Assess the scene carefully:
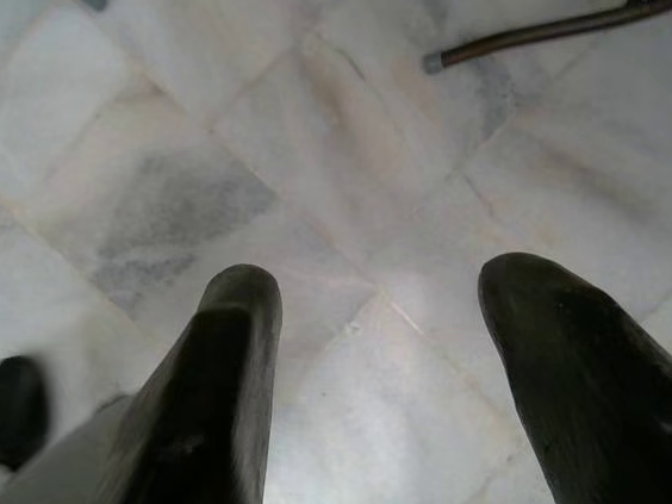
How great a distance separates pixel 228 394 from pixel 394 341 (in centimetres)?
58.3

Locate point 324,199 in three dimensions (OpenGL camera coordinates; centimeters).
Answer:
(-1.5, 6.8, -63.6)

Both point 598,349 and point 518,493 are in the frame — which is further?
point 518,493

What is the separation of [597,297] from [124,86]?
2.243 feet

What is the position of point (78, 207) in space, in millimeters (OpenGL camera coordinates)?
(-338, 57, -621)

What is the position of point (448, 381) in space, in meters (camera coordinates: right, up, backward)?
(0.148, -0.171, -0.629)

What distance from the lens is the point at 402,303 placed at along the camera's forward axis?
632mm

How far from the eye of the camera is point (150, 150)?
0.629 m

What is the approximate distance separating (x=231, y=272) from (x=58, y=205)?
63.0 centimetres

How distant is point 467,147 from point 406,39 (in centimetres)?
16.8

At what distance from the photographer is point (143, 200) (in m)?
0.624

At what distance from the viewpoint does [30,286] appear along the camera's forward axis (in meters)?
0.611

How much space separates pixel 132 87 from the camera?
24.95 inches

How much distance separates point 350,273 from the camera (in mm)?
632

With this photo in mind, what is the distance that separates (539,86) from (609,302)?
67.1 cm

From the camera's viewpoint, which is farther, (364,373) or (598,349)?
(364,373)

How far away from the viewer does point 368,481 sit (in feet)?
2.017

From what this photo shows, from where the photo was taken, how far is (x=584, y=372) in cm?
6.5

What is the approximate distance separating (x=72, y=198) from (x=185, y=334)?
2.103 ft

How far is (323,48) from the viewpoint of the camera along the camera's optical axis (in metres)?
0.650
